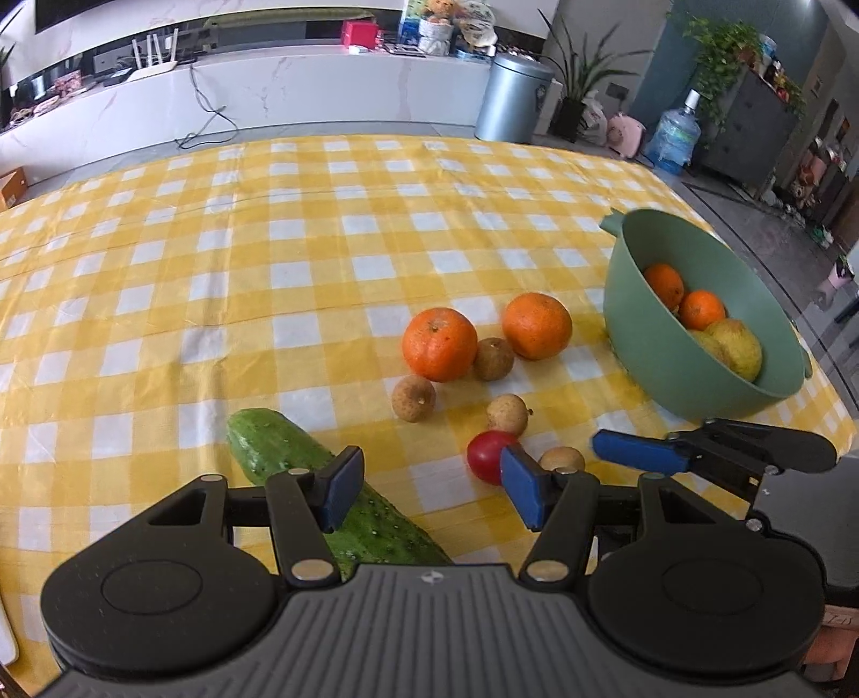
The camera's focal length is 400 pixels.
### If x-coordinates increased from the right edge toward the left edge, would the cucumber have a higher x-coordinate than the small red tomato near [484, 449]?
yes

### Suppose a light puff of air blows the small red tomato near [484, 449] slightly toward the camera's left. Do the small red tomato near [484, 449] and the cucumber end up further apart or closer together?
closer together

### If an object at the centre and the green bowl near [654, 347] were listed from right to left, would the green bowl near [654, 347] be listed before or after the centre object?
before

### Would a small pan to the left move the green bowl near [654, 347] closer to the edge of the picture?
yes

